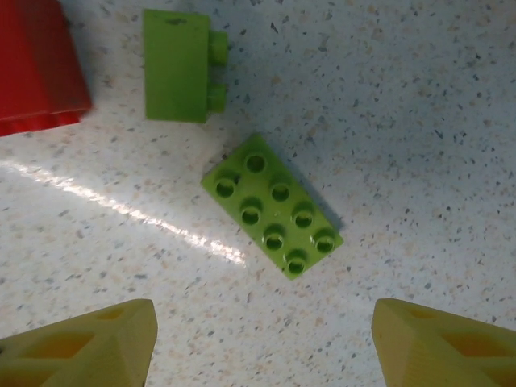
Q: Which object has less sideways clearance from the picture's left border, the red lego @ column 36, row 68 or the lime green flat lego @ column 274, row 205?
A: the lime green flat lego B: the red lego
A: B
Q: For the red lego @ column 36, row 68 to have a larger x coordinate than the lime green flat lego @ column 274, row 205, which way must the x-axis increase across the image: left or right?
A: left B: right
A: A
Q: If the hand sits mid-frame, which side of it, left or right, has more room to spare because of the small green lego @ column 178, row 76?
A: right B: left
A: A
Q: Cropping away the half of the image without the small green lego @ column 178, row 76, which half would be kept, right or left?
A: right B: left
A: B
